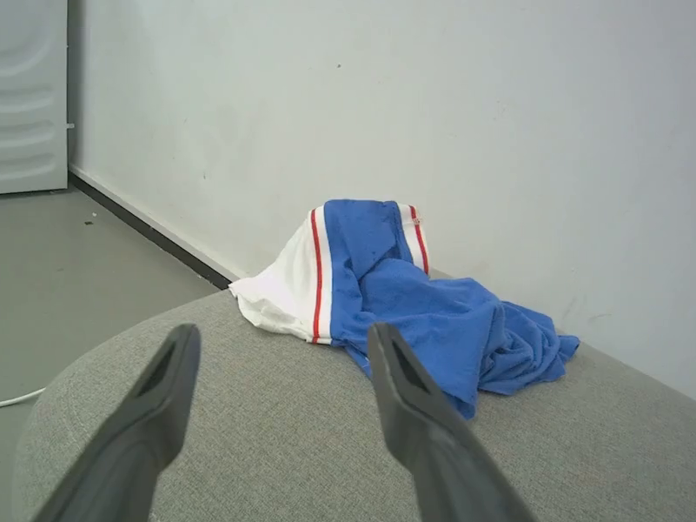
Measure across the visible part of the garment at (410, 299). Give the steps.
Actual size ~ 28.3 cm
Opposite edges: (286, 244), (564, 368)
Apparent size = sqrt((564 - 286)**2 + (368 - 244)**2) = 304 px
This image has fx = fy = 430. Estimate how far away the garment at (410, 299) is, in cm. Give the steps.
Depth = focal length * actual size / apparent size = 430 * 28.3 / 304 = 40.0 cm
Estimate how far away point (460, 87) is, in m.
0.656
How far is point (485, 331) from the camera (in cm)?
31.4
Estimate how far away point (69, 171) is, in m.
1.557
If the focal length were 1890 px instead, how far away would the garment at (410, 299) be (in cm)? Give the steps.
Depth = focal length * actual size / apparent size = 1890 * 28.3 / 304 = 175.9 cm
